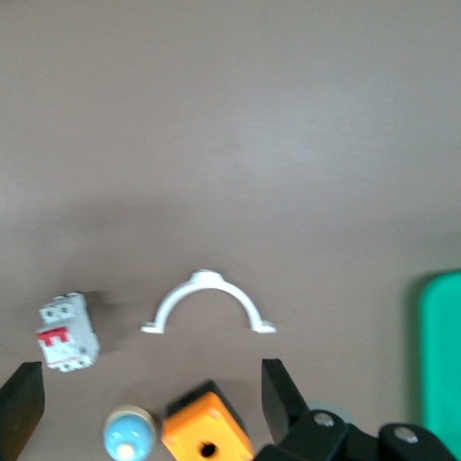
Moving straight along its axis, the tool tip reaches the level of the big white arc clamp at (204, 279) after 27.2 cm.
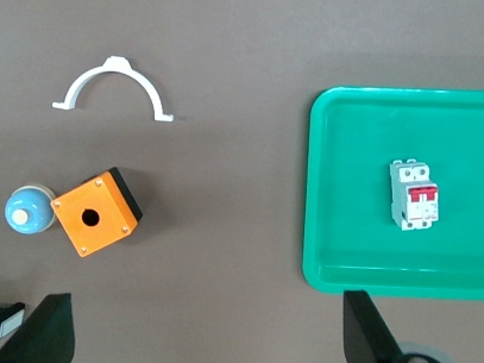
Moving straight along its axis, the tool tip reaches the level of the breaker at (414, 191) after 35.0 cm.
